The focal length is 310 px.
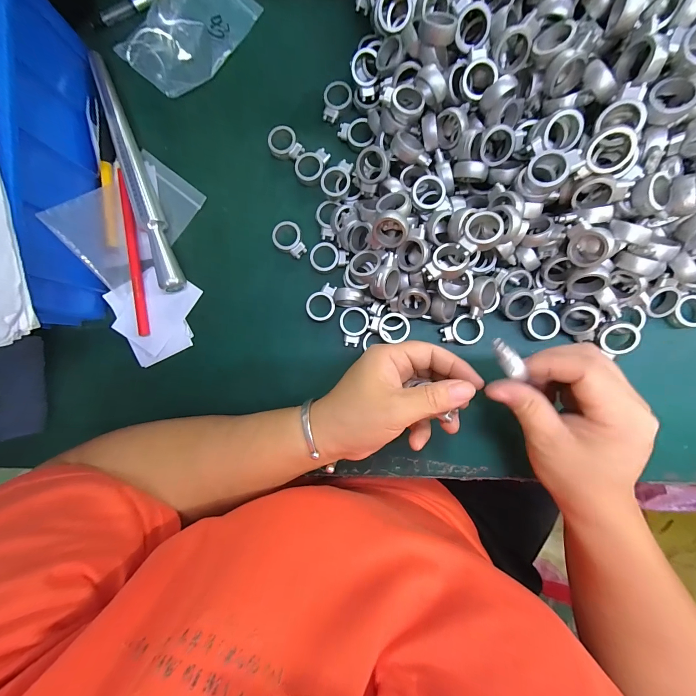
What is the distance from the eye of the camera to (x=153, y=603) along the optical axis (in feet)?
0.456

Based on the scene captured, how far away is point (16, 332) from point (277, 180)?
226mm

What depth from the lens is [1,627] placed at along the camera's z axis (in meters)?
0.113

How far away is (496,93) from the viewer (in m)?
0.223

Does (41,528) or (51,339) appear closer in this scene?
(41,528)

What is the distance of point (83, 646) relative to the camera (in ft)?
0.373

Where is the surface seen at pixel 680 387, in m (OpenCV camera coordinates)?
(0.280, 0.033, 0.260)

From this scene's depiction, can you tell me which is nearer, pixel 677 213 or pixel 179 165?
pixel 677 213

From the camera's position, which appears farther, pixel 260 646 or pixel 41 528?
pixel 41 528

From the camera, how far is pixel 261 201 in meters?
0.288

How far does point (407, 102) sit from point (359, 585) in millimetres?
342

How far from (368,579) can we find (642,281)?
28.1 centimetres

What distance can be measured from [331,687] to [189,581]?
0.267ft

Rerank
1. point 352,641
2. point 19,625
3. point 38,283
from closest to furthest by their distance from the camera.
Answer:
point 19,625, point 352,641, point 38,283

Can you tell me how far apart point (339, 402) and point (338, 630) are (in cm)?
11.8

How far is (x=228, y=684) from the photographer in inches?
4.61

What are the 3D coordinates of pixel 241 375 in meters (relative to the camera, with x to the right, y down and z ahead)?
(-0.099, 0.026, 0.288)

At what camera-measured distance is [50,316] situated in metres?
0.290

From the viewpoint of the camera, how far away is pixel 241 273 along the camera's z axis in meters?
0.289

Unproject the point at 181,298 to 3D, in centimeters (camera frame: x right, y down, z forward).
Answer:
(-15.4, -4.6, 28.7)

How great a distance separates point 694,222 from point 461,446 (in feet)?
0.762

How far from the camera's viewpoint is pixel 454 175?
24.1cm

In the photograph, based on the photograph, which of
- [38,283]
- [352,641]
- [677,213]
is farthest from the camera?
[38,283]
